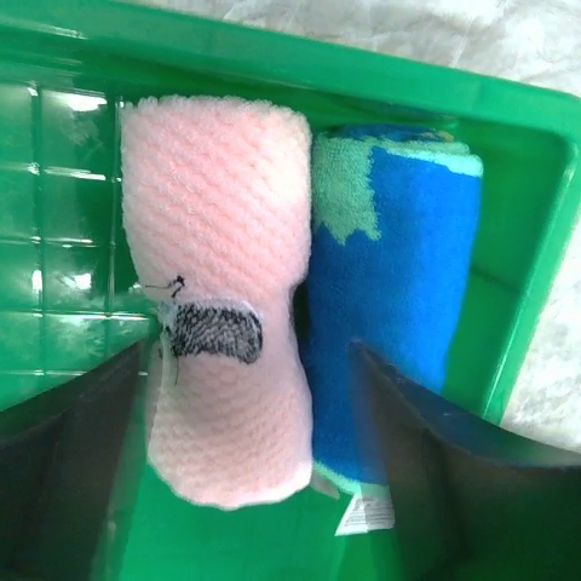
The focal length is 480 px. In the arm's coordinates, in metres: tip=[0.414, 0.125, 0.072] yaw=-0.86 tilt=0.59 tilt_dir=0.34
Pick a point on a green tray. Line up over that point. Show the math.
Green tray: at (13, 293)
Going straight down, the gripper lands at: (253, 349)
Error right in the picture ≈ -0.084 m
Error up in the picture ≈ 0.005 m
Picture right, in the arm's axes = (cos(yaw), sin(yaw)) = (cos(-0.86), sin(-0.86)) = (0.652, -0.758)
Picture up, in the arm's axes = (-sin(yaw), cos(yaw)) = (0.758, 0.652)
Move = error right × picture right + error up × picture up = -0.084 × (0.652, -0.758) + 0.005 × (0.758, 0.652) = (-0.051, 0.067) m
Target = tip + move = (0.414, 0.125) + (-0.051, 0.067) = (0.363, 0.192) m
Length of the move = √((-0.051)² + 0.067²) = 0.084 m
Lined up already (within 0.02 m)? 0.084 ≥ 0.02, so no
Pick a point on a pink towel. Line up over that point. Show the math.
Pink towel: at (218, 205)
Going straight down, the gripper lands at: (253, 349)
Error right in the picture ≈ -0.009 m
Error up in the picture ≈ 0.046 m
Picture right, in the arm's axes = (cos(yaw), sin(yaw)) = (cos(-0.86), sin(-0.86)) = (0.652, -0.758)
Picture up, in the arm's axes = (-sin(yaw), cos(yaw)) = (0.758, 0.652)
Move = error right × picture right + error up × picture up = -0.009 × (0.652, -0.758) + 0.046 × (0.758, 0.652) = (0.029, 0.037) m
Target = tip + move = (0.414, 0.125) + (0.029, 0.037) = (0.443, 0.162) m
Length of the move = √(0.029² + 0.037²) = 0.047 m
Lined up already (within 0.02 m)? 0.047 ≥ 0.02, so no
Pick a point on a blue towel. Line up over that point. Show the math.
Blue towel: at (396, 193)
Going straight down, the gripper lands at: (253, 349)
Error right in the picture ≈ 0.046 m
Error up in the picture ≈ 0.047 m
Picture right, in the arm's axes = (cos(yaw), sin(yaw)) = (cos(-0.86), sin(-0.86)) = (0.652, -0.758)
Picture up, in the arm's axes = (-sin(yaw), cos(yaw)) = (0.758, 0.652)
Move = error right × picture right + error up × picture up = 0.046 × (0.652, -0.758) + 0.047 × (0.758, 0.652) = (0.066, -0.004) m
Target = tip + move = (0.414, 0.125) + (0.066, -0.004) = (0.480, 0.121) m
Length of the move = √(0.066² + (-0.004)²) = 0.066 m
Lined up already (within 0.02 m)? 0.066 ≥ 0.02, so no
